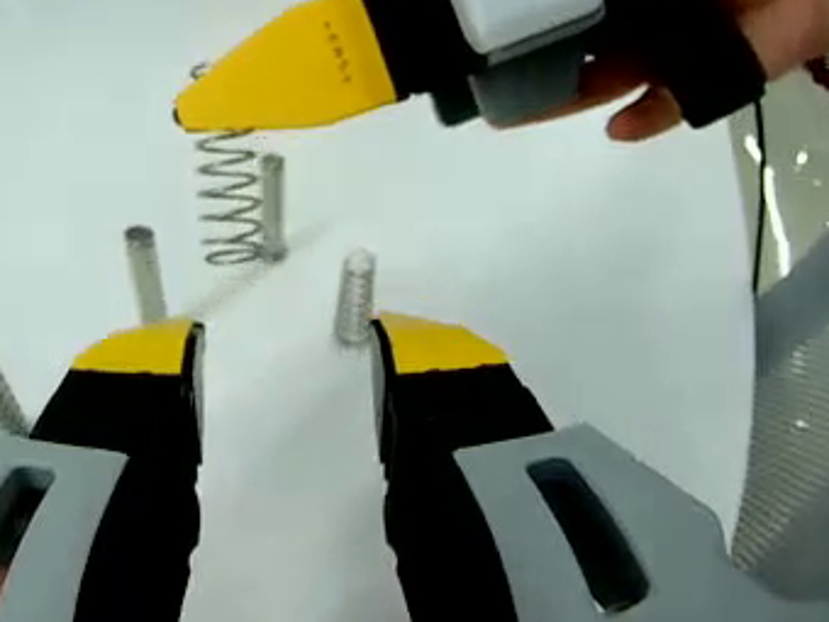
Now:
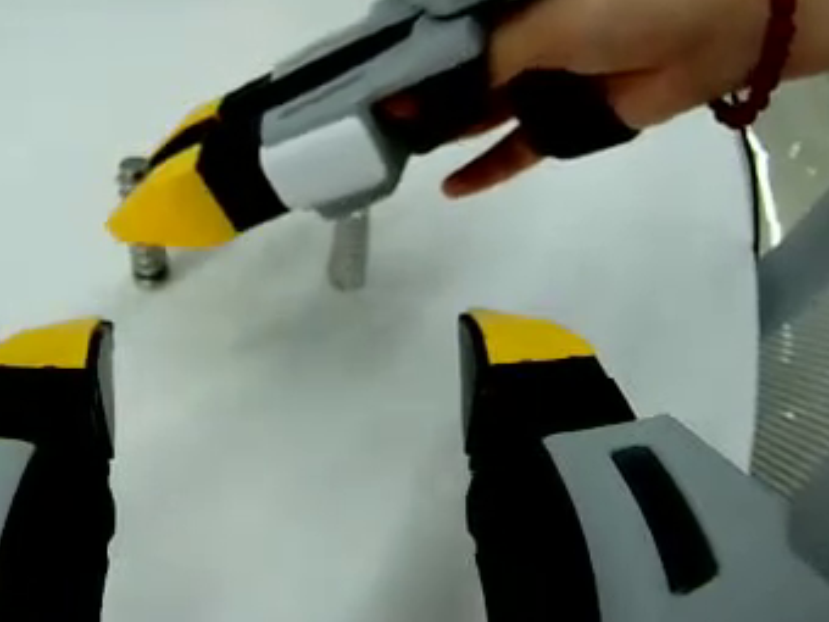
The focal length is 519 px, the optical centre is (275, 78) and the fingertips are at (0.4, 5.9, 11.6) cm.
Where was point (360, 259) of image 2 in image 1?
[366, 316]
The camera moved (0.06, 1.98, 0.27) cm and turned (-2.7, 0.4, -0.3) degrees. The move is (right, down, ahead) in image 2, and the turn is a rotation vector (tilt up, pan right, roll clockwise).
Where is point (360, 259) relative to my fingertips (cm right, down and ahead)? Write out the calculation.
Same point in image 1: (366, 316)
Lens distortion: too large to triangulate
Depth by eye ≈ 20.9 cm
Right of the camera ≈ 3.6 cm
Down from the camera ≈ 7.7 cm
Offset = (right, down, depth) - fingertips = (3.6, 7.7, 20.9) - (0.4, 5.9, 11.6) = (3.2, 1.8, 9.3) cm
If I closed now, would that point be between the fingertips? no
